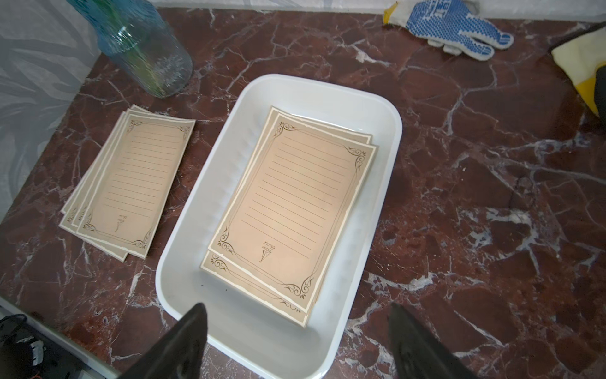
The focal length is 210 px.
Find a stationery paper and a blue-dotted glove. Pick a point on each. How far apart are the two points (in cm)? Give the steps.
Stationery paper: pixel (278, 231), depth ≈ 33.8 cm
Blue-dotted glove: pixel (440, 21), depth ≈ 37.0 cm
Difference in the image plane ≈ 43.6 cm
Depth difference = 37.0 - 33.8 = 3.2 cm
Distance = √(difference in the image plane² + depth difference²) = √(43.6² + 3.2²) = 43.7 cm
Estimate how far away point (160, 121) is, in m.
0.46
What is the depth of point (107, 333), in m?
0.35
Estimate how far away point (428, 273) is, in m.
0.29
